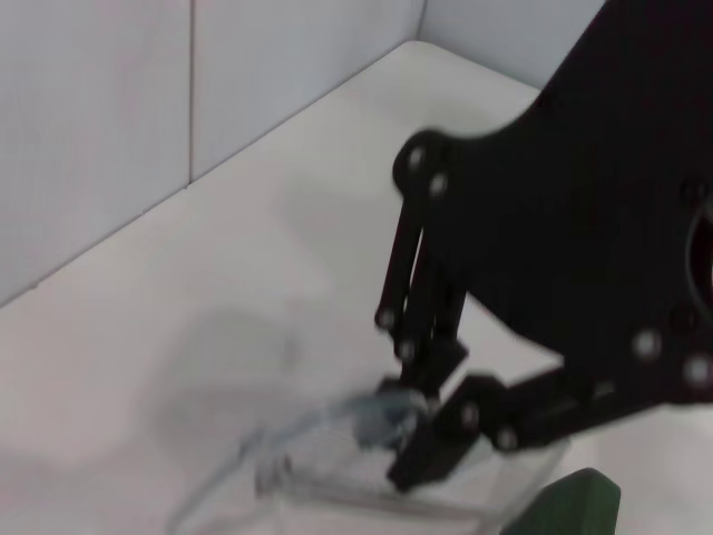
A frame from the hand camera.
- camera depth of pixel (187, 411) (cm): 37.1
- camera depth of pixel (265, 129) (cm): 57.1
- camera depth of pixel (279, 518) (cm): 33.8
- camera depth of pixel (289, 85) (cm): 56.7
- camera depth of pixel (314, 223) (cm): 50.4
- camera depth of pixel (315, 273) (cm): 46.7
